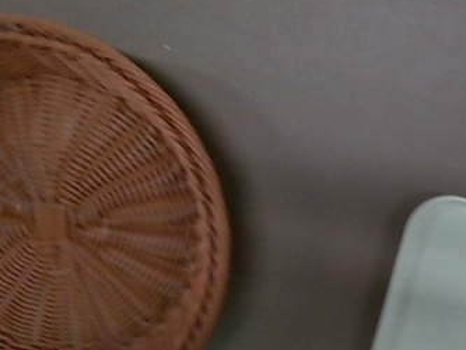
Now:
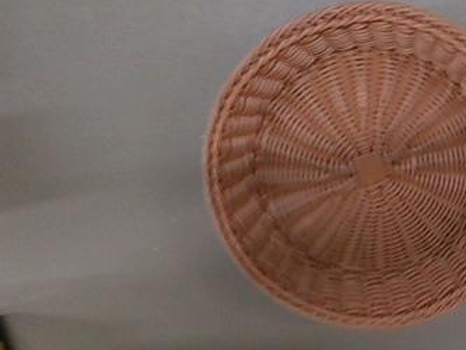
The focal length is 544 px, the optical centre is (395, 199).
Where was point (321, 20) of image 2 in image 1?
[15, 27]
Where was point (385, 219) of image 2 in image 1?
[56, 286]
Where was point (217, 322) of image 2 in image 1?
out of view
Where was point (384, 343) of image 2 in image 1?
out of view
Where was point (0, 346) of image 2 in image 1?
out of view
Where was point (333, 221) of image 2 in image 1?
out of view
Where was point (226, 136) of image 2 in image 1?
out of view
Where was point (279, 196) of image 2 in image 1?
out of view
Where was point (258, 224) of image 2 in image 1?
out of view
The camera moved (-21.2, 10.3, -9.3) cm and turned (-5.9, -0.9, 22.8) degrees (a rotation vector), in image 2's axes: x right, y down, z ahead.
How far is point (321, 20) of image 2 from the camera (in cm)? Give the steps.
Match in image 1: (15, 27)
Lens distortion: small
Without the rotation = (15, 27) rotated by (5.9, 0.9, -22.8) degrees = (-29, 131)
Parallax in x = -29 - 321 = -350 px
Pixels from centre = -29 - 395 = -424 px
Depth = (focal length * move right - pixels from centre * move ahead) / parallax = (544 * (-21.2) - (-424) * (-9.3)) / (-350) = (-11532.8 - 3943.2) / (-350) = -15476 / (-350) = 44.2 cm
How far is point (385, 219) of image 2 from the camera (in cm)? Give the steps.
Match in image 1: (56, 286)
Lens distortion: small
Without the rotation = (56, 286) rotated by (5.9, 0.9, -22.8) degrees = (122, 349)
Parallax in x = 122 - 385 = -263 px
Pixels from centre = 122 - 395 = -273 px
Depth = (focal length * move right - pixels from centre * move ahead) / parallax = (544 * (-21.2) - (-273) * (-9.3)) / (-263) = (-11532.8 - 2538.9) / (-263) = -14071.7 / (-263) = 53.5 cm
